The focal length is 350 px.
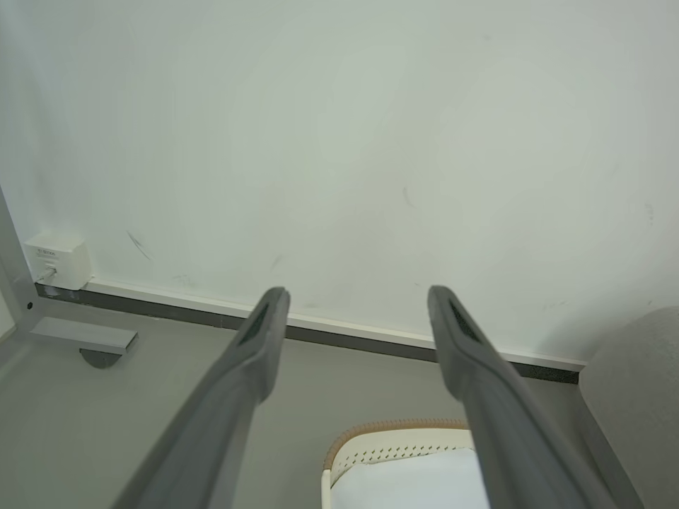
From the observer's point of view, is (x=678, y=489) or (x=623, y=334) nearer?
(x=678, y=489)

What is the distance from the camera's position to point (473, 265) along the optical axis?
668 mm

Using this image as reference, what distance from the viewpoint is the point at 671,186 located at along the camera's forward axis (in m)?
0.567

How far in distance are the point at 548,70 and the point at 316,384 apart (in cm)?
67.2

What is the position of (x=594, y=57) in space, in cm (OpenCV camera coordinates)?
(37.1, -28.8, 48.6)

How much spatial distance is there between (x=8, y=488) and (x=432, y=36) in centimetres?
87.3

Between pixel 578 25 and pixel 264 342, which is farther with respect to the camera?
pixel 578 25

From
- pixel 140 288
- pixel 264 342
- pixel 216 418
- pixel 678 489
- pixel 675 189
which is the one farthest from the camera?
pixel 140 288

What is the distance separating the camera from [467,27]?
1.579ft

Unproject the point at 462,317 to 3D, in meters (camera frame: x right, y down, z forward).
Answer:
(0.032, 0.017, 0.089)

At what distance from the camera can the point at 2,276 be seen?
0.526 metres

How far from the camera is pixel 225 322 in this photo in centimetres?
76.0

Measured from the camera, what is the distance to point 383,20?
484 mm

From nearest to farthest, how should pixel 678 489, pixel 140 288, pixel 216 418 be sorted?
pixel 216 418 < pixel 678 489 < pixel 140 288

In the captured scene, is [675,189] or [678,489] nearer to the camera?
[678,489]

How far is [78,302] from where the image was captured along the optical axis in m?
0.745

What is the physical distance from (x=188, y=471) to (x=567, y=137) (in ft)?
2.176

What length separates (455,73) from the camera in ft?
1.671

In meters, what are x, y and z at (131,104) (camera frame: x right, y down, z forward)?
(-0.330, -0.239, 0.556)

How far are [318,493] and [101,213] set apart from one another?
0.627 metres

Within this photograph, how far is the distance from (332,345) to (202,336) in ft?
0.936

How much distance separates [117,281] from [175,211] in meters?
0.231

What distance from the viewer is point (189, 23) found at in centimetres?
49.9
